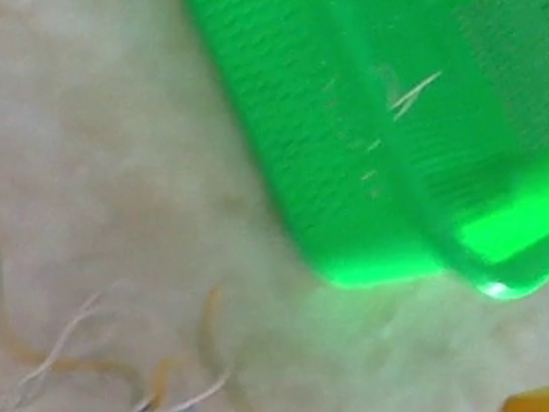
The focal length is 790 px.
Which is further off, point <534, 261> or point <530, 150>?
point <530, 150>
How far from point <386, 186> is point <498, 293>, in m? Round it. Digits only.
0.07
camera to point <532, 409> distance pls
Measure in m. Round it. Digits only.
0.25
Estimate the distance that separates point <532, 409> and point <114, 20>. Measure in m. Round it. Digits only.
0.25
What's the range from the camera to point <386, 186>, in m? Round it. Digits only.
0.34
